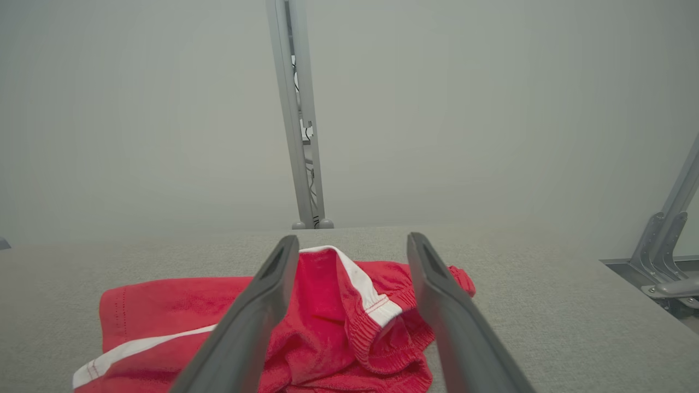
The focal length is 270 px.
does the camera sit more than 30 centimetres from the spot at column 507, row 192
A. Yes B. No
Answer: A. Yes
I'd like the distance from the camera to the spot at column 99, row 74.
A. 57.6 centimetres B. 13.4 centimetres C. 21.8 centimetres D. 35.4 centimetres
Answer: A. 57.6 centimetres
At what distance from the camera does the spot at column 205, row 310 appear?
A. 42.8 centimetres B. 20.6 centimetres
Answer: B. 20.6 centimetres
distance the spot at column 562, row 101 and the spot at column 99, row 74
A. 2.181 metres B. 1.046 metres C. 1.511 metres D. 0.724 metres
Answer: B. 1.046 metres
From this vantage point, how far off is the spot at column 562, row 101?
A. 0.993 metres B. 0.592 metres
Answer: B. 0.592 metres
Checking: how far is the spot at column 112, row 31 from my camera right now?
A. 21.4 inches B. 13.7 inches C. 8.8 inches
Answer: A. 21.4 inches
